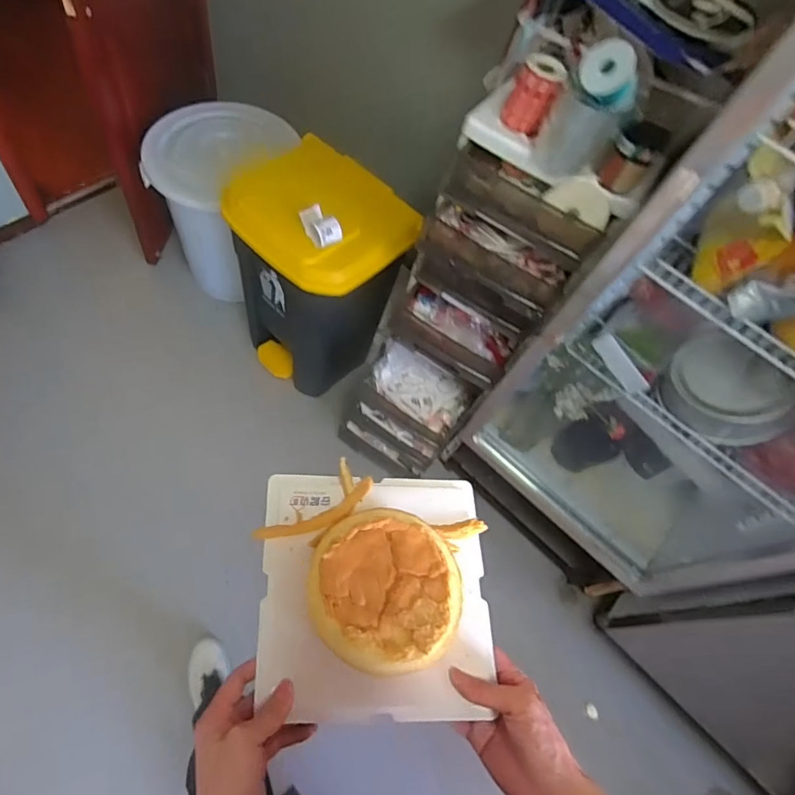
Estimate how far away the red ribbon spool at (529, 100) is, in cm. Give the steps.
Edge pixels: (552, 55), (511, 131)
Physical size: about 14.2 cm
Size in the image = sqrt((552 - 511)^2 + (131 - 55)^2) = 86 px
Focal length: about 490 px
Depth = focal length * physical size / size in the image = 490 * 14.2 / 86 = 80.9 cm
